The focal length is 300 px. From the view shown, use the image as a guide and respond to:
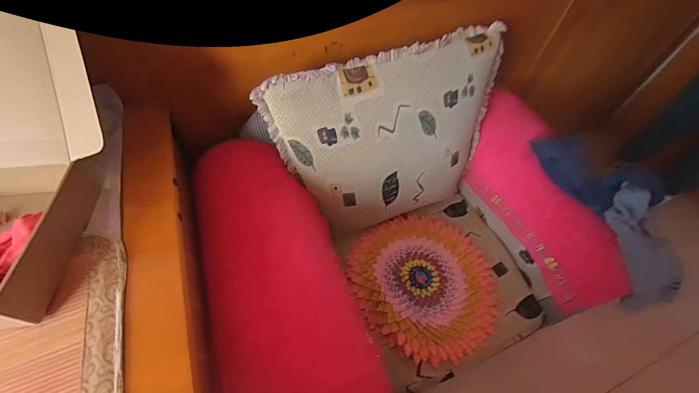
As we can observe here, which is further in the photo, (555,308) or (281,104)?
(555,308)

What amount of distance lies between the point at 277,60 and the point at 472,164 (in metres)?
0.67

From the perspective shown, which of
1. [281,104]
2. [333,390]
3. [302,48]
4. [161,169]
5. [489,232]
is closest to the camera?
[333,390]

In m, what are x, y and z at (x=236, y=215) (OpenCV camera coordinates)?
(-0.254, 0.043, 0.673)

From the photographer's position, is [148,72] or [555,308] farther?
[555,308]

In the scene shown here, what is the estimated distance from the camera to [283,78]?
0.67 meters

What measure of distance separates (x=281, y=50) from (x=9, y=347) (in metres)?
0.74

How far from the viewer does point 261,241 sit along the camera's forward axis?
0.66 meters

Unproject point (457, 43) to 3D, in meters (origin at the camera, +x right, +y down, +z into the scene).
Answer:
(0.270, -0.384, 0.752)

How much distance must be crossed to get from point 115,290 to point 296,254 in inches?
12.56

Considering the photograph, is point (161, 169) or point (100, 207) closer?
point (100, 207)

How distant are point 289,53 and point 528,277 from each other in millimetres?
909

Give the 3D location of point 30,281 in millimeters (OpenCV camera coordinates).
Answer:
(-460, 122, 433)

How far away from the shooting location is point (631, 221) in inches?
26.70

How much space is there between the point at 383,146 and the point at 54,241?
2.226ft

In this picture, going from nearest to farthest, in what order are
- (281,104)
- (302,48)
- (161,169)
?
(161,169), (281,104), (302,48)

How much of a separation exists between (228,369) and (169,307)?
0.17 metres

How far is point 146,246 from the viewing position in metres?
0.52

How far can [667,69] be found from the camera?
5.040ft

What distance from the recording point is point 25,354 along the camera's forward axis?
0.43 meters

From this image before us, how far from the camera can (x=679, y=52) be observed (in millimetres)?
1470

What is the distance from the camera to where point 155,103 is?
2.325 feet

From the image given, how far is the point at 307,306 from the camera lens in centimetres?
60.8
